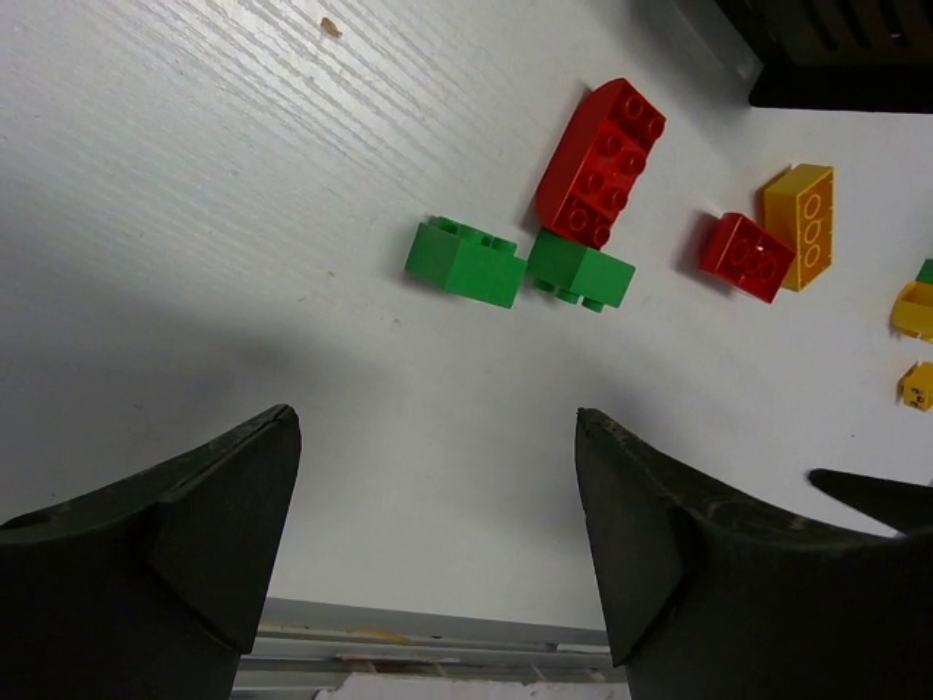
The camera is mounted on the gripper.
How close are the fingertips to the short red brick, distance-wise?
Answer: approx 22.4 cm
